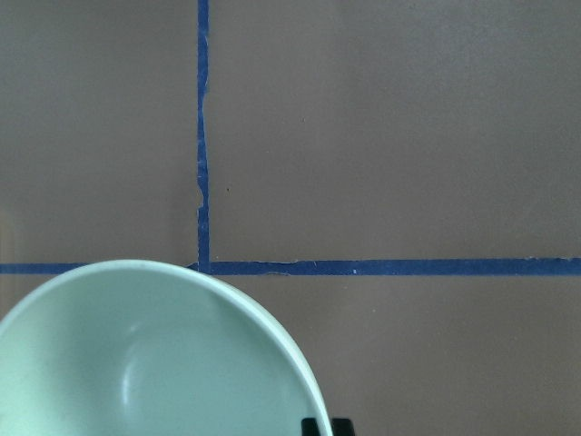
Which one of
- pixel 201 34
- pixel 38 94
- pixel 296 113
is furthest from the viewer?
pixel 38 94

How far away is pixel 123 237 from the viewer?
13.44 inches

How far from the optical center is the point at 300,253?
0.288 meters

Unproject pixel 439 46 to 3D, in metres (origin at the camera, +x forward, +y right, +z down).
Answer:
(0.262, 0.093, -0.106)

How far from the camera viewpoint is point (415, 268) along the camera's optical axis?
0.261 metres

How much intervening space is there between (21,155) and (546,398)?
0.449 metres

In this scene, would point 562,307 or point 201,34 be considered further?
point 201,34

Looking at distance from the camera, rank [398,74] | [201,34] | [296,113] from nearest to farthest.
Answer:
[398,74]
[296,113]
[201,34]

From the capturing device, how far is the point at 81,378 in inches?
7.69

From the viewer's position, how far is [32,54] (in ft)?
1.274

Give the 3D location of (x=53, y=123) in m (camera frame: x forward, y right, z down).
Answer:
(0.374, -0.213, -0.084)

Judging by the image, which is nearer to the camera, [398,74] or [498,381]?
[498,381]

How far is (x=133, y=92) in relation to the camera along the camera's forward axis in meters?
0.345

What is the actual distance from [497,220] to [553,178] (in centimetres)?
3.7

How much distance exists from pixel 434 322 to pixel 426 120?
12.5 cm

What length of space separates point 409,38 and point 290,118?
9.3 centimetres

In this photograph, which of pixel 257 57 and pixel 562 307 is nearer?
pixel 562 307

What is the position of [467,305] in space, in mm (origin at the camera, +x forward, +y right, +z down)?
(250, 105, 53)

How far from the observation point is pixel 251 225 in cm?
30.2

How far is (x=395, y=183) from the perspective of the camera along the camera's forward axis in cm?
26.8

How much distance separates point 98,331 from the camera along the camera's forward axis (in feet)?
0.643

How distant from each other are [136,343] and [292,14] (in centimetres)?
23.8

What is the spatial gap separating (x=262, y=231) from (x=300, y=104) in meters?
0.092
